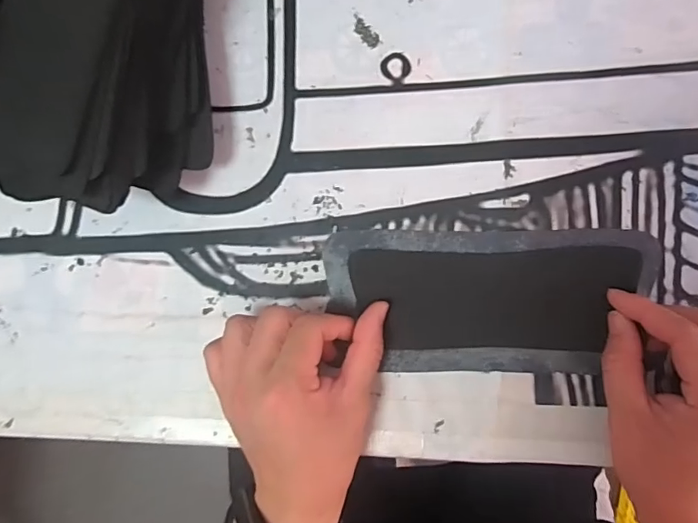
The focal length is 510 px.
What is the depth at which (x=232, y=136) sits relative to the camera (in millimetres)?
376

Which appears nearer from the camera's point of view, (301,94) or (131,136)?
(131,136)

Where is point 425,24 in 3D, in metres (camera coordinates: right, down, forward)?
(0.055, -0.169, 0.360)

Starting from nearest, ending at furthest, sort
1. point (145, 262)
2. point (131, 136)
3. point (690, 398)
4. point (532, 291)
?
point (690, 398), point (131, 136), point (532, 291), point (145, 262)

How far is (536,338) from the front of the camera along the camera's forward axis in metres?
0.339

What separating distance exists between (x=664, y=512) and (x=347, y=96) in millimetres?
330

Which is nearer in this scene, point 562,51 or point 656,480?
point 656,480

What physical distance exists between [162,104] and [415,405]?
258 mm

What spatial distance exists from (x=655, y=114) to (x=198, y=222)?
332mm

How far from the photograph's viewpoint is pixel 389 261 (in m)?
0.350

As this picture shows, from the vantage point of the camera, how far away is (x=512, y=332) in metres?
0.342

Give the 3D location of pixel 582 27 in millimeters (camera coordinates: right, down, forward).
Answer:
(164, -164, 346)

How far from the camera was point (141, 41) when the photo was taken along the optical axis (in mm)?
302

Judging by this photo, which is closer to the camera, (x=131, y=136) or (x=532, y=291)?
(x=131, y=136)

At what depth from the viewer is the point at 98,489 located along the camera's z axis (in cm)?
134.3

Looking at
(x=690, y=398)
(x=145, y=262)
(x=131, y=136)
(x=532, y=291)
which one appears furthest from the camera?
(x=145, y=262)

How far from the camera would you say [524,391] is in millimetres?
341

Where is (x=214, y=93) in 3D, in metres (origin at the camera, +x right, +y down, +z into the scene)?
(-0.098, -0.123, 0.378)

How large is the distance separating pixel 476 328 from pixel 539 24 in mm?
216

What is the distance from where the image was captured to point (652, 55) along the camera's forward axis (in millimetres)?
344

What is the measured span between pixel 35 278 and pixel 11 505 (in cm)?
119.0

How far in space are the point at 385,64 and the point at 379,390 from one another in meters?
0.231

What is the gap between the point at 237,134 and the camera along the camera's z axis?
37.5 centimetres
